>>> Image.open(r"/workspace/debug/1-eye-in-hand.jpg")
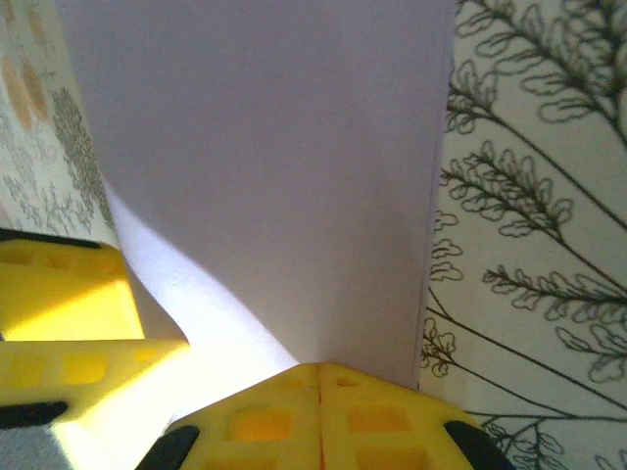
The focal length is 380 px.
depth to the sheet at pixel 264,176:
8.2 centimetres
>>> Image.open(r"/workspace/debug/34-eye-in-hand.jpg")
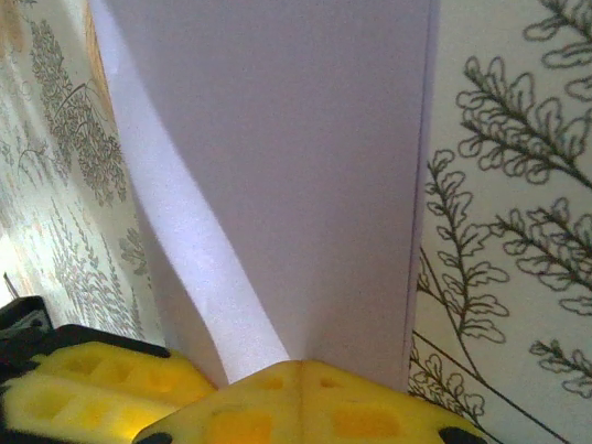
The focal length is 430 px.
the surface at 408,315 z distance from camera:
6.7 centimetres
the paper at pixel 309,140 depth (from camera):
7.0 centimetres
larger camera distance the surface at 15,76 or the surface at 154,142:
The surface at 15,76
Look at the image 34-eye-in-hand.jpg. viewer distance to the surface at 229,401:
7.2 centimetres
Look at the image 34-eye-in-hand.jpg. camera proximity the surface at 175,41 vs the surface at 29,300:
The surface at 175,41
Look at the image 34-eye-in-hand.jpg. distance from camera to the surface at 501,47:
4.5 centimetres
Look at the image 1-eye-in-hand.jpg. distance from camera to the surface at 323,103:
6.5 centimetres
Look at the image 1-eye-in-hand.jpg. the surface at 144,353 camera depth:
10.1 centimetres
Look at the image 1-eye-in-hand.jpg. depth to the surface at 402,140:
5.9 centimetres
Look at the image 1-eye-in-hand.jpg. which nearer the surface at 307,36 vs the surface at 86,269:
The surface at 307,36
